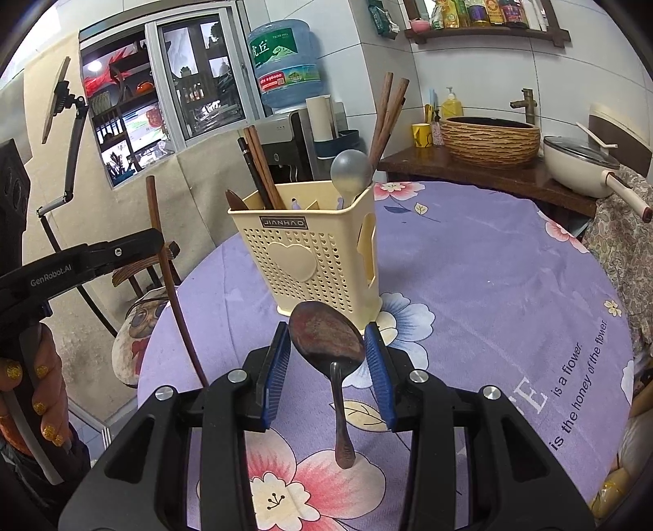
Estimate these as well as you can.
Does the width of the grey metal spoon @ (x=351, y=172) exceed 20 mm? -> yep
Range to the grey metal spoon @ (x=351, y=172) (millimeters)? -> The camera is 202 mm from the grey metal spoon @ (x=351, y=172).
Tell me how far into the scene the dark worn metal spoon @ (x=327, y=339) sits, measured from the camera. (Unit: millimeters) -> I'd say 115 mm.
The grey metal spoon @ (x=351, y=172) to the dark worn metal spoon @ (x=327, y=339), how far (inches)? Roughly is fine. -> Roughly 6 in.
